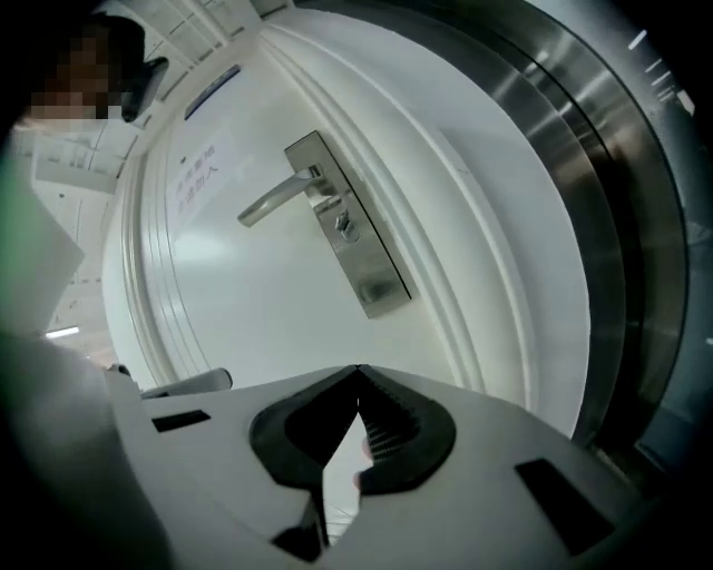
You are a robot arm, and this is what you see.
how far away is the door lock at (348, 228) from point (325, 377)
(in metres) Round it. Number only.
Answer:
0.19
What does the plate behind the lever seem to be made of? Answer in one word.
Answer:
Metal
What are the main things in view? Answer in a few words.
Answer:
White door, lever handle, lock, gripper jaws, part of a person
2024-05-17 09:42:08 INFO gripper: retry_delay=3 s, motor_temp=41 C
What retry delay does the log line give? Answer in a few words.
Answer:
3 s
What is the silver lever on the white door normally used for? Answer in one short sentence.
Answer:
It is pushed down to unlatch and open the door.
